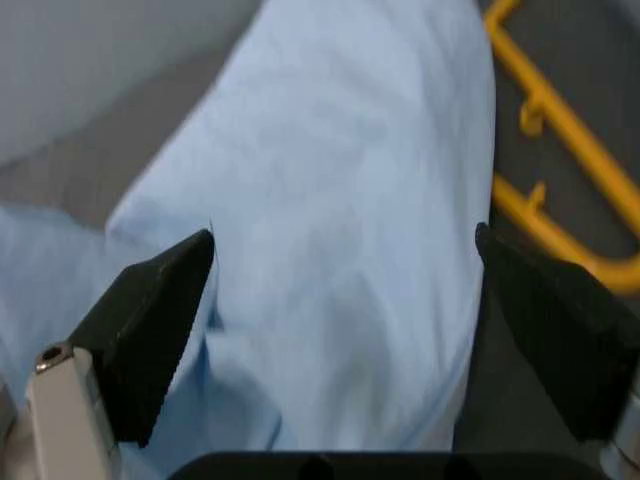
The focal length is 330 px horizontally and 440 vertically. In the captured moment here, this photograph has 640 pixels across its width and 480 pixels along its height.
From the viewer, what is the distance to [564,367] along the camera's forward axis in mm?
79
